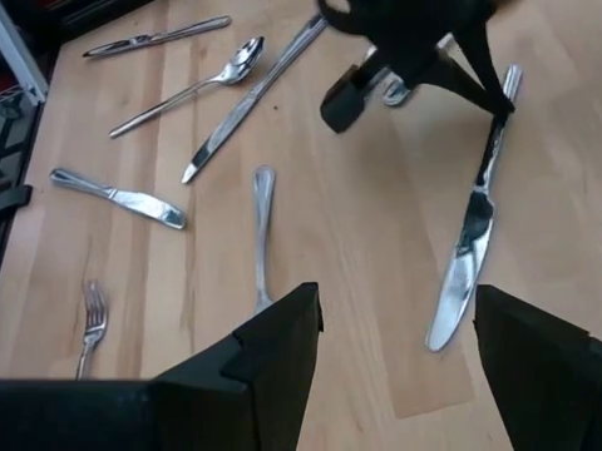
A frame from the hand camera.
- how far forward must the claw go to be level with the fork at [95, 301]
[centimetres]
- Estimated 20 centimetres.
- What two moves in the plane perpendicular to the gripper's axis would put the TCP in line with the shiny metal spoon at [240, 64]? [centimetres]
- You'd move 13 centimetres to the left and 7 centimetres up.
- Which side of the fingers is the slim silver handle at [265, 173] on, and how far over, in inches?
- It's 4 inches to the left.
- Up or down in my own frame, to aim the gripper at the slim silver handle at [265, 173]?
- Move down.
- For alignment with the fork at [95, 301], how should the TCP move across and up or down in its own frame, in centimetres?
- In the gripper frame, pointing the fingers straight at the fork at [95, 301] calls for a shift of 24 centimetres to the left and 12 centimetres down.
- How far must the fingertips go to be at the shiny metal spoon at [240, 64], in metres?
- roughly 0.37 metres
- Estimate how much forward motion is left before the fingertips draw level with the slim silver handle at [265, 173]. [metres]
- 0.24 metres more.
